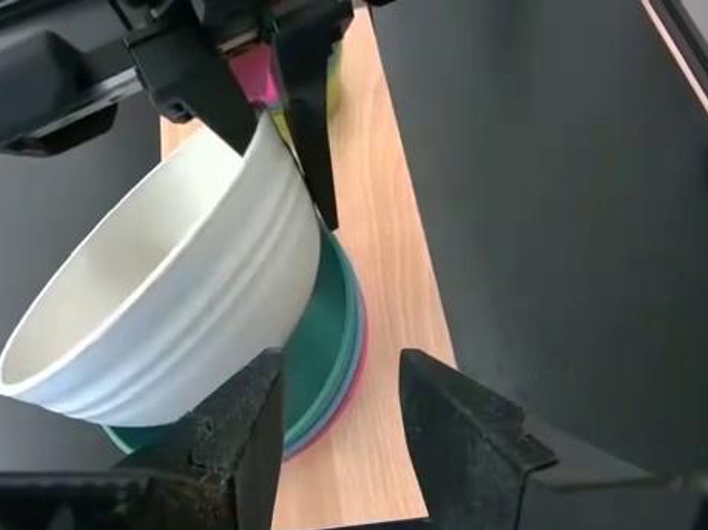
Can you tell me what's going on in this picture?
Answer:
A black robotic gripper holds a tilted white bowl over a stack of colored dishes on a light wooden strip, with another pair of black jaws in the foreground.
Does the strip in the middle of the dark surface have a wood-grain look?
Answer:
Yes, it has a light wood-grain look.
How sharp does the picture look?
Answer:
Fairly clear but a little soft
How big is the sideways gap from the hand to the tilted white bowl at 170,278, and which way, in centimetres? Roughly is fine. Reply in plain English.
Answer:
About 5 cm left, I think.
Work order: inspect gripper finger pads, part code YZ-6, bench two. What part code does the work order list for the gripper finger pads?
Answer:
The part code listed is YZ-6.
